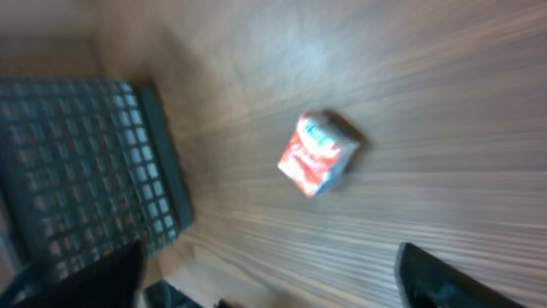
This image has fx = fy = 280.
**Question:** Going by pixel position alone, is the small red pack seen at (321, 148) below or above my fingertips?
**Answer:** Above

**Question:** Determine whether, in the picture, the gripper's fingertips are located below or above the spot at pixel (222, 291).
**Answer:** Above

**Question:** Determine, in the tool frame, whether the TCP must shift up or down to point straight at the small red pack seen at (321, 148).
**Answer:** Down

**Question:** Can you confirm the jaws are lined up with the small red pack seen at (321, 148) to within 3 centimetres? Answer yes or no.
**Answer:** No

